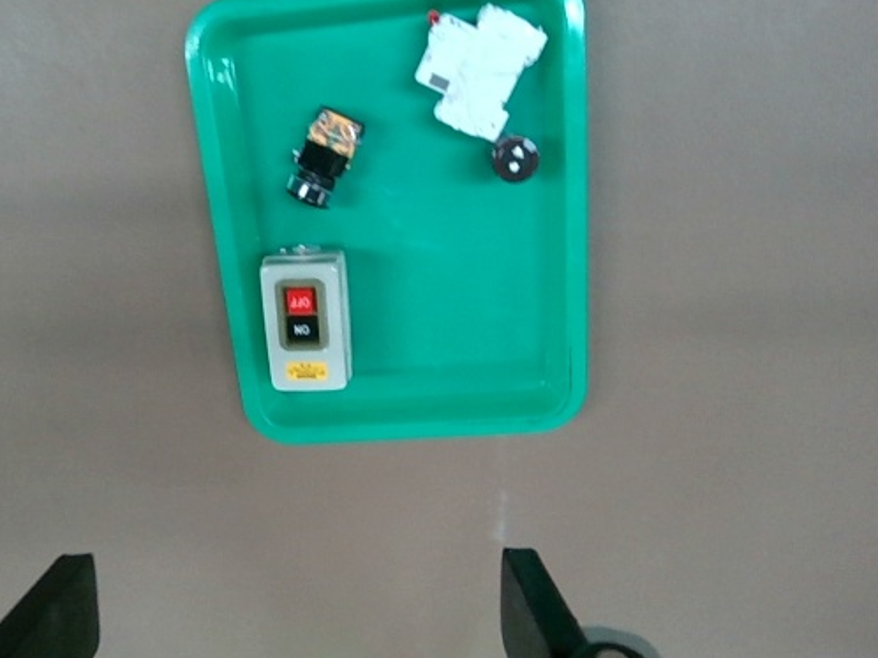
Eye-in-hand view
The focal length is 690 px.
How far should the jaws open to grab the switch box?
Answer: 0.059m
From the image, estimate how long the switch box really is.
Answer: 0.102m
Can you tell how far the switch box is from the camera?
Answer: 0.474m
